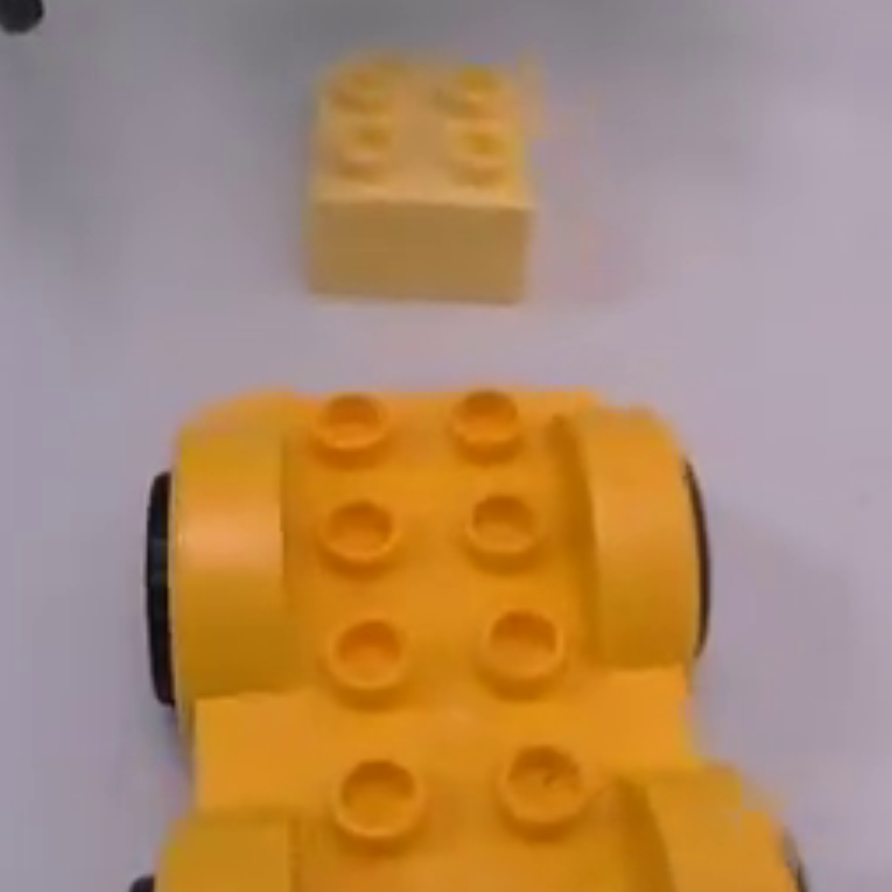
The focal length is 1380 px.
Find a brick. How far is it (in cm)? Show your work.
Position in the image: (421, 180)
Opposite edges: (308, 173), (531, 188)
Span in pixels = √((531 - 308)² + (188 - 173)²) = 224 px
Physical span ≈ 3.3 cm
Depth = focal length × physical span / span in pixels = 1380 × 3.3 / 224 = 20.3 cm
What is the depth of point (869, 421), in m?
0.205
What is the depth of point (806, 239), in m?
0.232
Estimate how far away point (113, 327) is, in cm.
20.0
